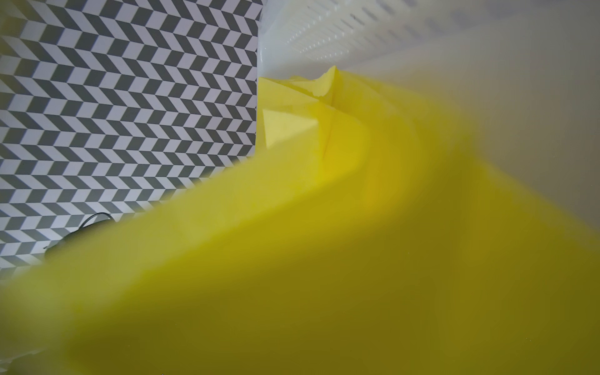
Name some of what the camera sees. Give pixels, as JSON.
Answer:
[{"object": "basket wall", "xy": [324, 29]}]

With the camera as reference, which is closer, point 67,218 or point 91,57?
point 91,57

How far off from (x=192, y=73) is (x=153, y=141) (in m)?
0.19

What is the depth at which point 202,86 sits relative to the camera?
0.53 metres

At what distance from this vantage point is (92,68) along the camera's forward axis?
0.44 meters

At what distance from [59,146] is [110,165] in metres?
0.09

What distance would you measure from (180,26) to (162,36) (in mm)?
44

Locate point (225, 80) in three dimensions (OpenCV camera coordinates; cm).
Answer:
(-20.3, -26.8, 54.7)

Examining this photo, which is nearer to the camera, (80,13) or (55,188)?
(80,13)

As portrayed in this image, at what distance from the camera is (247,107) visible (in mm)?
592

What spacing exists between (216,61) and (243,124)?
15.5cm

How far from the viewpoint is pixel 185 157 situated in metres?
0.58

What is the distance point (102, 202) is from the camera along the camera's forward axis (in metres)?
0.54

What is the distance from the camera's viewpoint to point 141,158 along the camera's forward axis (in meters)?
0.54

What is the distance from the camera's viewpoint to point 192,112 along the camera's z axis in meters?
0.55

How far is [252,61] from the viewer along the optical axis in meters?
0.55

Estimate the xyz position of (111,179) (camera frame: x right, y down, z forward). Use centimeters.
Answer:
(-48.8, -2.7, 53.3)
